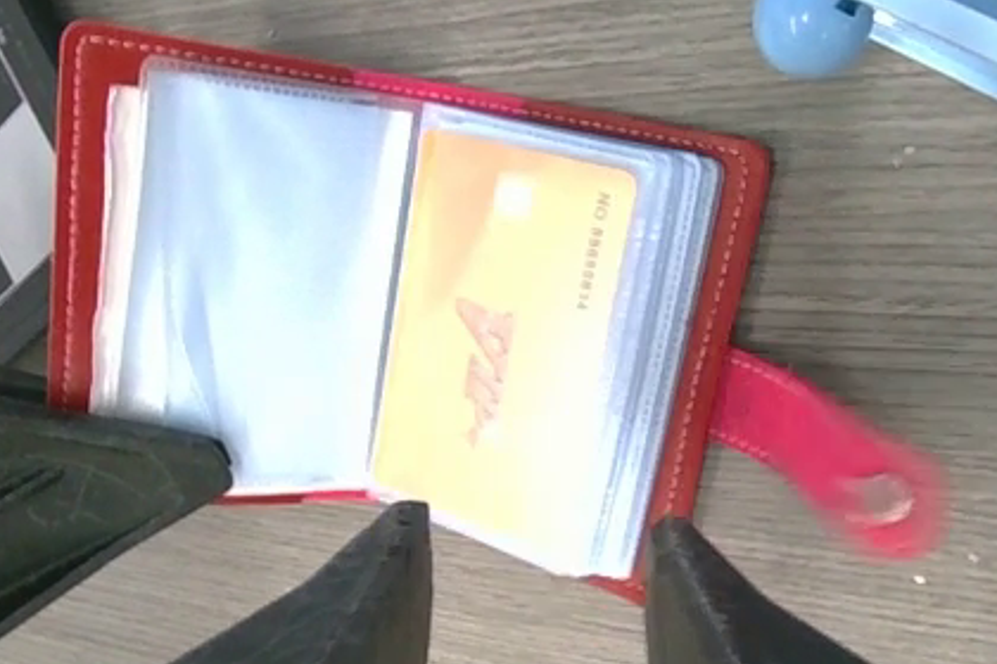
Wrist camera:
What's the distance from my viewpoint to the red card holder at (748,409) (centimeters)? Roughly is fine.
I'd estimate 22 centimeters.
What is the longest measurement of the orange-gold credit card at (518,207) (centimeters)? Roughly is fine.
About 9 centimeters.
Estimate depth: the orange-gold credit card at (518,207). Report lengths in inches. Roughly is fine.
I'd say 9 inches.
